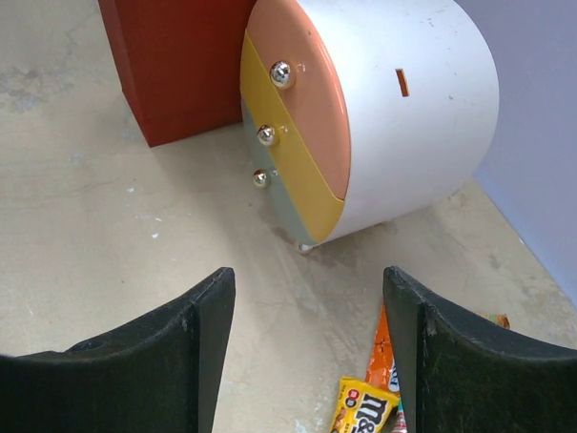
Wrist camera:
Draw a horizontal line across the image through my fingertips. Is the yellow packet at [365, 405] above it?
no

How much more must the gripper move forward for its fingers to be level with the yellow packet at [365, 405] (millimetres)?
21 mm

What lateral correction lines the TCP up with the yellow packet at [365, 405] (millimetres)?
57 mm right

